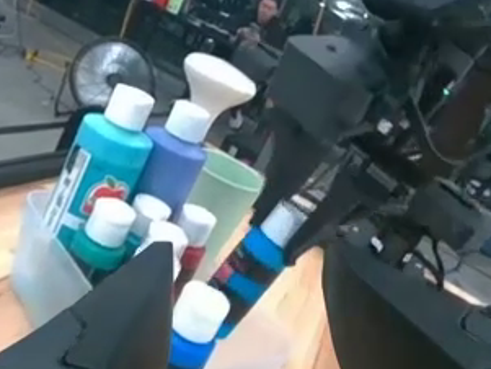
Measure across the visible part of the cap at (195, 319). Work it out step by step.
True size ≈ 3.1 cm
Opposite edges: (185, 339), (213, 287)
Size in pixels = √((213 - 185)² + (339 - 287)²) = 59 px
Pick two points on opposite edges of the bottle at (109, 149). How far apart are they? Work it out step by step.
True size ≈ 9.8 cm
Opposite edges: (78, 229), (135, 88)
Size in pixels = √((135 - 78)² + (229 - 88)²) = 152 px
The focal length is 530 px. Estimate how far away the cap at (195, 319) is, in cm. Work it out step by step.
Depth = focal length · true size / size in pixels = 530 · 3.1 / 59 = 27.8 cm
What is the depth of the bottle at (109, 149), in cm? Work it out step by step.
Depth = focal length · true size / size in pixels = 530 · 9.8 / 152 = 34.2 cm
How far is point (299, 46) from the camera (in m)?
0.26
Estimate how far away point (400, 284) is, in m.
0.08
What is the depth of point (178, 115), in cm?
37.7
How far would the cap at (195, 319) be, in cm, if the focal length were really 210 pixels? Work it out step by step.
Depth = focal length · true size / size in pixels = 210 · 3.1 / 59 = 11.0 cm
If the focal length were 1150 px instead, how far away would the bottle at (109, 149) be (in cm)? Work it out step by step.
Depth = focal length · true size / size in pixels = 1150 · 9.8 / 152 = 74.1 cm
